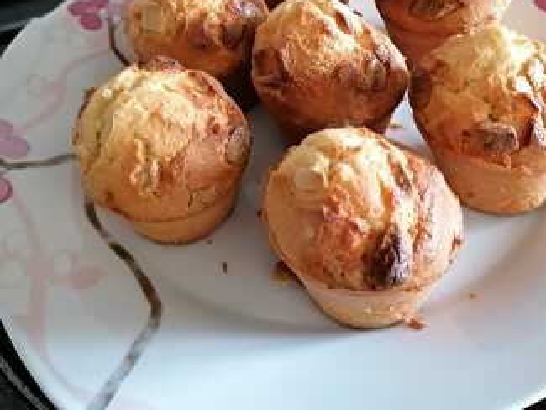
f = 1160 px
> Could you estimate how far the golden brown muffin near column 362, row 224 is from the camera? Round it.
Approximately 40 centimetres.
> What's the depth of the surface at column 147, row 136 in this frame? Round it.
Approximately 43 centimetres.
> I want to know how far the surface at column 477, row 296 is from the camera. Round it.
Approximately 43 centimetres.
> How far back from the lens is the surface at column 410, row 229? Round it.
Approximately 40 centimetres.
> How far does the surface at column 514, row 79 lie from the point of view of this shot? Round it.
Approximately 44 centimetres.
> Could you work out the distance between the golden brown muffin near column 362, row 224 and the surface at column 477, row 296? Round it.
Approximately 6 centimetres.
